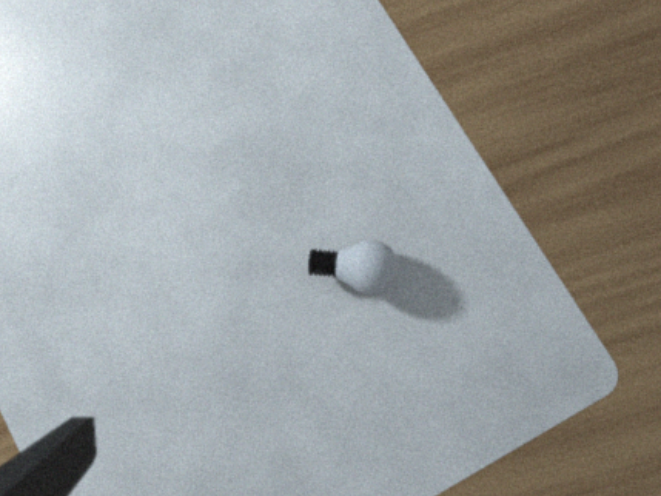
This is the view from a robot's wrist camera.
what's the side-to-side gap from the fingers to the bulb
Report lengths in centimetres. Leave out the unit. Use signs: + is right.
-0.8
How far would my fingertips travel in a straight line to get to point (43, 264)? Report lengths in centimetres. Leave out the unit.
27.9
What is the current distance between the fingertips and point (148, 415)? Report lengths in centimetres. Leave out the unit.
24.2
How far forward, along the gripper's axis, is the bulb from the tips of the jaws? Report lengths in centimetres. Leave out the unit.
17.8
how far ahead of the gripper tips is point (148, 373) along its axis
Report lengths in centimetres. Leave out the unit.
19.4
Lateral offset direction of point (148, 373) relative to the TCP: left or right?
left
